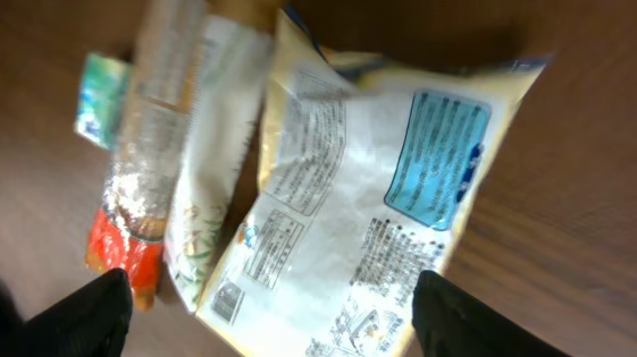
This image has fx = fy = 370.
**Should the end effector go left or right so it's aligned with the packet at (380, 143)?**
Right, judging by the image.

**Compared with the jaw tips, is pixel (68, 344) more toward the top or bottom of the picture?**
Pixel (68, 344) is closer to the bottom edge than the jaw tips.

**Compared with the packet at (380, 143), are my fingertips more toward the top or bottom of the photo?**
The fingertips are closer to the bottom edge than the packet at (380, 143).

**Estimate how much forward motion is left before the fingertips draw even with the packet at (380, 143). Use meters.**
Close to 0.093 m.

